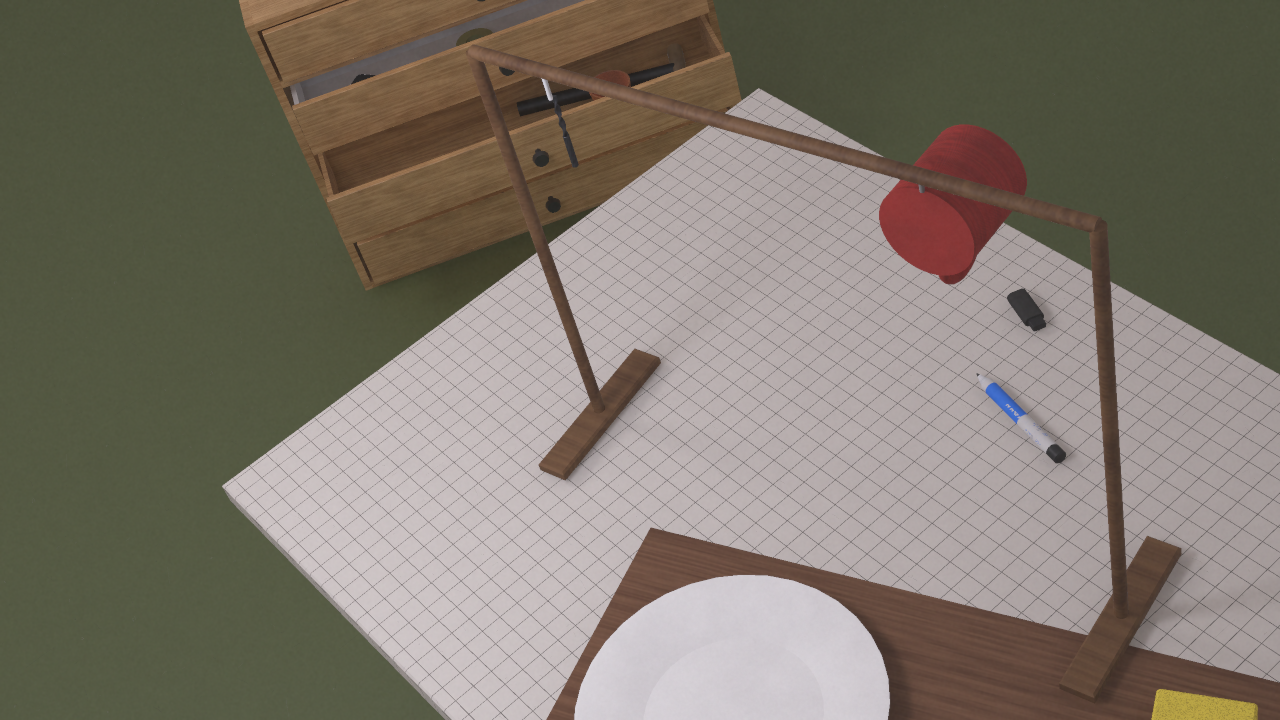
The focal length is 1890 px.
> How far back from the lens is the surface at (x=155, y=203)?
3.72 metres
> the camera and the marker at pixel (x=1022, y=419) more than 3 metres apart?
No
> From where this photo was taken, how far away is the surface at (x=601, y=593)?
1.65 metres
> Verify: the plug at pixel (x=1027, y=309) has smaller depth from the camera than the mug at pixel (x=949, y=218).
No
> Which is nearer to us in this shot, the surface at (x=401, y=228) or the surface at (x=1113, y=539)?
The surface at (x=1113, y=539)
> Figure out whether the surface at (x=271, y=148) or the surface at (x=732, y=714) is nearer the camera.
The surface at (x=732, y=714)
